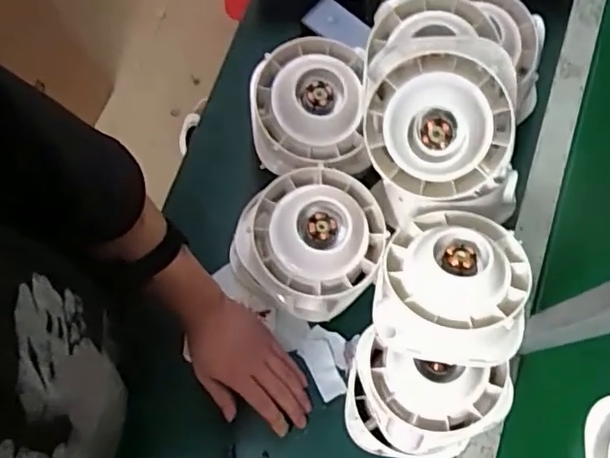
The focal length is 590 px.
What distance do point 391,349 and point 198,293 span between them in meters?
0.193

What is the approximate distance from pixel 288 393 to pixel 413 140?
0.926ft

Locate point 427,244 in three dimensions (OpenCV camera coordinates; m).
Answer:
(0.107, 0.014, 0.503)

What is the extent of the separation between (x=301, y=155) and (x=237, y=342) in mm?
197

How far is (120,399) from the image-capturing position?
0.505 metres

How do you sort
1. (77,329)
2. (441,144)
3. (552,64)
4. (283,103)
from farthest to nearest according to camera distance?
1. (552,64)
2. (283,103)
3. (441,144)
4. (77,329)

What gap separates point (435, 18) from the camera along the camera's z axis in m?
0.549

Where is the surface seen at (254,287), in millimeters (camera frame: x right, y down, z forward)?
(-54, 64, 645)

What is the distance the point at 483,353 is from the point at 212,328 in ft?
0.843

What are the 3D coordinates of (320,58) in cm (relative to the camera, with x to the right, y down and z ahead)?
(1.7, -17.0, 60.3)

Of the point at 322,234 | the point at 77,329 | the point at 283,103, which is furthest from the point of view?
the point at 283,103

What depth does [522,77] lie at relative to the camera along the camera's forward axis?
0.615 metres

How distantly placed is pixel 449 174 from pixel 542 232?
0.209 m

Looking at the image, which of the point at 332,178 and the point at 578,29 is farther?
the point at 578,29

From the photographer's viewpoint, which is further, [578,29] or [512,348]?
[578,29]

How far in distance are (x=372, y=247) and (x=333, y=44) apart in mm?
209

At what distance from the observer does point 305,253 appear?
544mm

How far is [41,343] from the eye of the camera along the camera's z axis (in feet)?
1.164

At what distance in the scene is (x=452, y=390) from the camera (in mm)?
493

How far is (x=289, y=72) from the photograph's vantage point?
1.964ft

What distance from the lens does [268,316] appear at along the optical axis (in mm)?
641

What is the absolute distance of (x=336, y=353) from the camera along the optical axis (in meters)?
0.620

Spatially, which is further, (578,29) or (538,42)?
(578,29)
